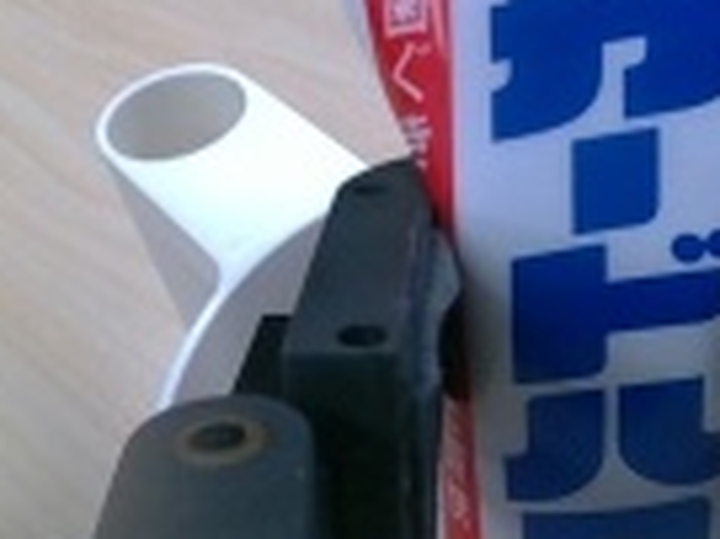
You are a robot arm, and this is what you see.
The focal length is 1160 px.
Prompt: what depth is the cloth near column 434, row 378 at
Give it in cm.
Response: No cloth in view

Prompt: Is the toothpaste tube near column 594, row 157 more than 10 cm from where the picture was taken? (Y/N)
Response: N

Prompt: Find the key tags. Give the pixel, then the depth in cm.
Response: Can't see any key tags

Prompt: Measure how much further back pixel column 296, row 50 is relative to pixel column 136, row 354. Give it in cm.
Response: 7.3

Prompt: Estimate the distance between the camera and pixel column 509, row 306. Give it in cm.
Response: 8.9

